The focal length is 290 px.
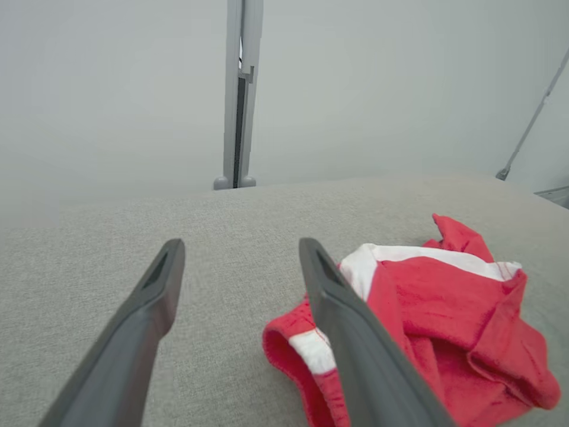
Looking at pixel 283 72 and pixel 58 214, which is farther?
pixel 283 72

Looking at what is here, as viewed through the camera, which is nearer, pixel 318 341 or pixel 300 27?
pixel 318 341

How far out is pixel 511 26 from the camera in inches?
33.31

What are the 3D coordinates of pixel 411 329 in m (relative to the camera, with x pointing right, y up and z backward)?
(0.088, -0.081, -0.207)

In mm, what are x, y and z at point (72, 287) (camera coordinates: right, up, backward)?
(-186, -65, -229)

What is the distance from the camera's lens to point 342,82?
756mm

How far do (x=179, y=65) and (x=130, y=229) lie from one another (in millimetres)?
434

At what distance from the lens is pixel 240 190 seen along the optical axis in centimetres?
44.4

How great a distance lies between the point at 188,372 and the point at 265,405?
0.183 feet

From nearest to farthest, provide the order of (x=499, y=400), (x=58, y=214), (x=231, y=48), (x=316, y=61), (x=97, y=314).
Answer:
(x=499, y=400) < (x=97, y=314) < (x=58, y=214) < (x=231, y=48) < (x=316, y=61)

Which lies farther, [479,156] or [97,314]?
[479,156]

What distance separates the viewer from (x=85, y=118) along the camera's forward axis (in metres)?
0.563

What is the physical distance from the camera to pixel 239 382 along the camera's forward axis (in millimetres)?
188

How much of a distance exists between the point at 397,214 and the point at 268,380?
0.312 metres

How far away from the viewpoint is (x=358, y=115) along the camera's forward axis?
0.822 meters

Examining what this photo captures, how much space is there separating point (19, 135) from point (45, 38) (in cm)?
19.9

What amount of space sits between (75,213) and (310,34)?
613mm

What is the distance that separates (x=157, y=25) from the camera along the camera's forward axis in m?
0.544

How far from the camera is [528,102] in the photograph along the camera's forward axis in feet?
3.351

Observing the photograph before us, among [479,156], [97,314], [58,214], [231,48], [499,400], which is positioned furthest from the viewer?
[479,156]

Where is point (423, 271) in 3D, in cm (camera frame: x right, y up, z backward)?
(11.3, -4.7, -24.7)

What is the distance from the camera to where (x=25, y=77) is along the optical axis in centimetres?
48.5

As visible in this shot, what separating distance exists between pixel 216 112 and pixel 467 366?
0.651 metres
